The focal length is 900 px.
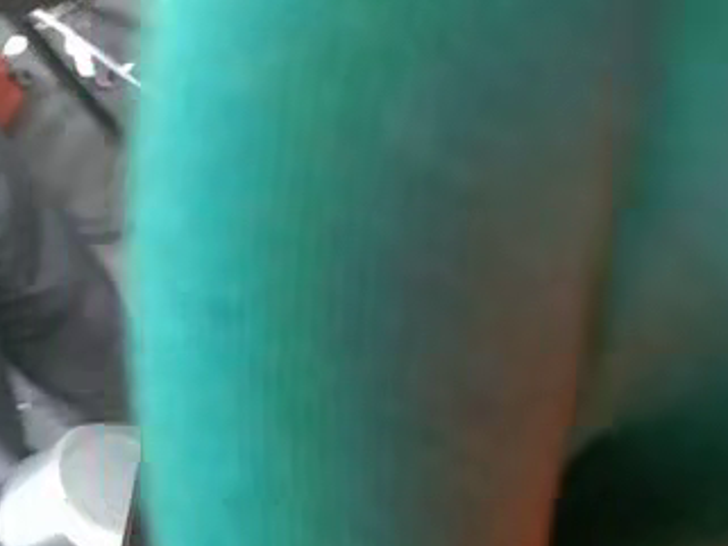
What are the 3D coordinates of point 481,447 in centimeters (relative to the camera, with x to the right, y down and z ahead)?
(0.7, 1.1, 5.7)

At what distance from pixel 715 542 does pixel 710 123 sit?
3.3 centimetres

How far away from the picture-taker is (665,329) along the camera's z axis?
2.51 inches

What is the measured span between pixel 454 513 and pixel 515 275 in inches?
0.60

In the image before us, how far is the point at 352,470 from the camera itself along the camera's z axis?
0.053 meters

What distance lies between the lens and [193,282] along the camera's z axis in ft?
0.169

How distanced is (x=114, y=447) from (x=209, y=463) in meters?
0.400

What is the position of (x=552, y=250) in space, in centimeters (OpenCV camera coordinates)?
(1.1, -0.1, 5.5)

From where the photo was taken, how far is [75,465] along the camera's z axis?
16.18 inches

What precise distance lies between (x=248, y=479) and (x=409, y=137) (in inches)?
0.86

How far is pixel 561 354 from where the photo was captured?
0.059 m

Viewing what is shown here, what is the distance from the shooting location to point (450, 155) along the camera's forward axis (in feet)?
0.162

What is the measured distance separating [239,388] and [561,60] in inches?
1.03

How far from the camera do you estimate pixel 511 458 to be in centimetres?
5.9

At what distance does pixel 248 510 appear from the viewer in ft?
0.177

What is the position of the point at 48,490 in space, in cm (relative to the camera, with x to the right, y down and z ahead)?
(-14.0, 9.6, 40.0)

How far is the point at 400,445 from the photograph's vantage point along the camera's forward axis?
5.4 cm
